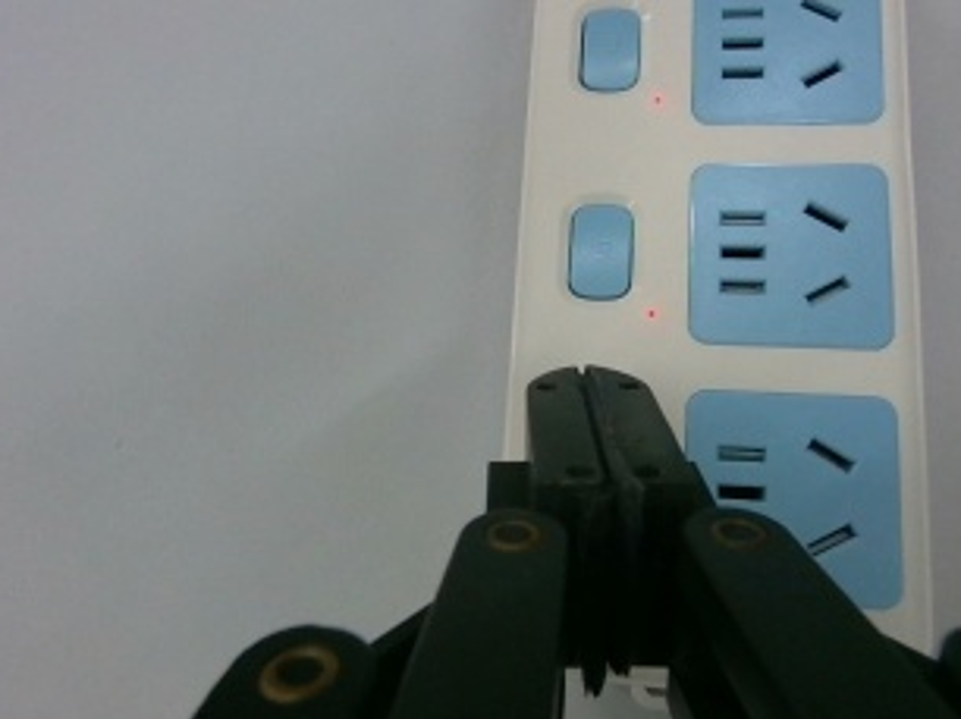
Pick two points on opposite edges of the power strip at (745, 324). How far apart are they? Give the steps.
Physical size ~ 7.0 cm
Edges: (516, 324), (918, 324)
Size in the image = 918 - 516 = 402 px
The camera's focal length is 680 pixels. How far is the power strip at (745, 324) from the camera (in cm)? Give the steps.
Distance from the camera = focal length * physical size / size in the image = 680 * 7.0 / 402 = 11.8 cm
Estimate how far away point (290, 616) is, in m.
0.150
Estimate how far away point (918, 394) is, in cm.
11.4
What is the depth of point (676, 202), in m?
0.126
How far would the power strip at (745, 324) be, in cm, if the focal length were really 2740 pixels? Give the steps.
Distance from the camera = focal length * physical size / size in the image = 2740 * 7.0 / 402 = 47.7 cm
